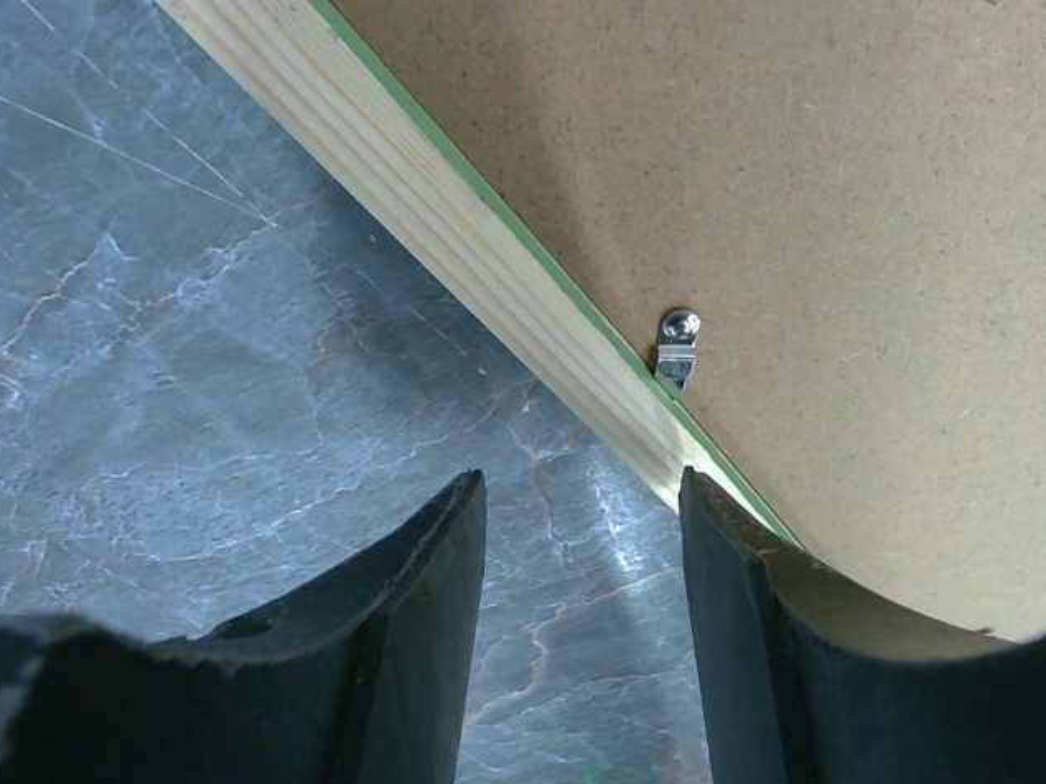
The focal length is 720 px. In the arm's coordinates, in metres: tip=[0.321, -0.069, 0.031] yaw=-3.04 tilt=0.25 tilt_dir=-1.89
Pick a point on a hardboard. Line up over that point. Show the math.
Hardboard: at (943, 193)
Where the gripper would land: (573, 414)
Error right in the image: about 0.068 m
Error up in the image: about 0.056 m
Image right, in the arm's axes = (cos(yaw), sin(yaw)) = (cos(-3.04), sin(-3.04)) = (-0.995, -0.101)
Image up, in the arm's axes = (-sin(yaw), cos(yaw)) = (0.101, -0.995)
Move = error right * image right + error up * image up = 0.068 * (-0.995, -0.101) + 0.056 * (0.101, -0.995) = (-0.062, -0.063) m
Goal = tip + move = (0.321, -0.069) + (-0.062, -0.063) = (0.259, -0.132) m
Distance to move = sqrt((-0.062)^2 + (-0.063)^2) = 0.088 m
Lined up already (within 0.02 m)? 0.088 >= 0.02, so no
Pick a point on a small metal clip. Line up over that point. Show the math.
Small metal clip: at (676, 361)
Where the gripper would land: (573, 414)
Error right in the image: about 0.020 m
Error up in the image: about 0.023 m
Image right, in the arm's axes = (cos(yaw), sin(yaw)) = (cos(-3.04), sin(-3.04)) = (-0.995, -0.101)
Image up, in the arm's axes = (-sin(yaw), cos(yaw)) = (0.101, -0.995)
Move = error right * image right + error up * image up = 0.020 * (-0.995, -0.101) + 0.023 * (0.101, -0.995) = (-0.018, -0.025) m
Goal = tip + move = (0.321, -0.069) + (-0.018, -0.025) = (0.303, -0.094) m
Distance to move = sqrt((-0.018)^2 + (-0.025)^2) = 0.031 m
Lined up already (within 0.02 m)? 0.031 >= 0.02, so no
